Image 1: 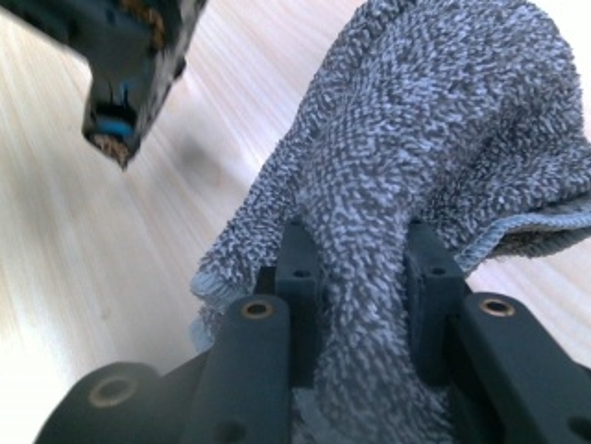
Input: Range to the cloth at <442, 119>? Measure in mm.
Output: 83mm
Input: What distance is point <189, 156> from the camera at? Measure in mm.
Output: 262mm
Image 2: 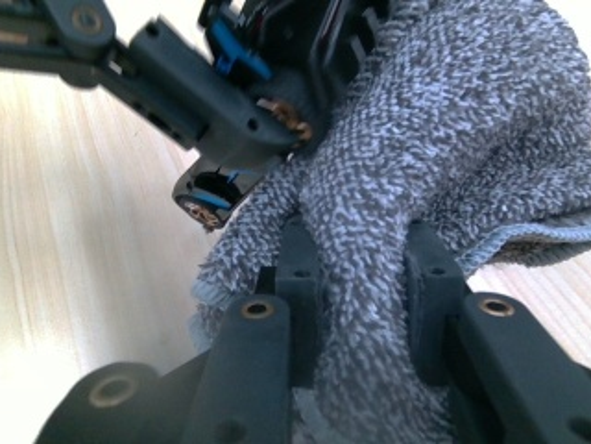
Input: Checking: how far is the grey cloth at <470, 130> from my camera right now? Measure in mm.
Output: 83mm
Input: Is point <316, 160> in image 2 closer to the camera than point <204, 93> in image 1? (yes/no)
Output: yes
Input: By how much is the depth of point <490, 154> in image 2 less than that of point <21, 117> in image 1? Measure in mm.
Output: 209mm
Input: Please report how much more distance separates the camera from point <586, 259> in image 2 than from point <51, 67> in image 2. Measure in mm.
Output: 110mm
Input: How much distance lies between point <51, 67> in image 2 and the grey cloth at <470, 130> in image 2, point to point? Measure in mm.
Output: 88mm
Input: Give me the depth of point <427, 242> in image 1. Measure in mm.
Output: 81mm
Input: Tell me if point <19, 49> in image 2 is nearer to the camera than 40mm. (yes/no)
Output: no
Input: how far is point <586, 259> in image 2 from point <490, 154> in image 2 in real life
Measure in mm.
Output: 146mm
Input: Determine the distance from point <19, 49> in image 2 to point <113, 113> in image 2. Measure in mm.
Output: 234mm
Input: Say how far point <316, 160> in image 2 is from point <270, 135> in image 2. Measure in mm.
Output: 12mm
